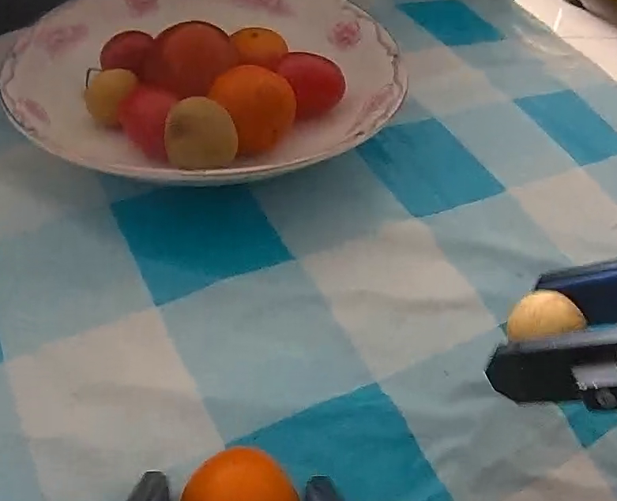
Input: Find the real distance, not the image one, between the floral-rimmed bowl at (x=369, y=85) and pixel (x=557, y=95). Report lengths in centimeters. Format: JSON
Output: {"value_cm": 13.4}
Input: What's the camera's distance to the floral-rimmed bowl at (x=369, y=85)? Report lengths in centimeters. Format: JSON
Output: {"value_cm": 25.9}
Input: I want to know how far pixel (x=460, y=248) is from pixel (x=66, y=289). Report lengths in centimeters. Format: JSON
Output: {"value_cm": 14.8}
Input: Camera distance of pixel (x=460, y=248)? Report lengths in centimeters. Format: JSON
Output: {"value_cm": 22.9}
Input: is pixel (x=366, y=151) closer than 10 cm to the camera
Format: JSON
Output: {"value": false}
Input: closer to camera: pixel (x=557, y=95) or pixel (x=66, y=289)? Format: JSON
Output: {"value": "pixel (x=66, y=289)"}
Input: Tell me the distance from the camera to pixel (x=438, y=16). Report lengths in centimeters. Format: JSON
Output: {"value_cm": 35.9}
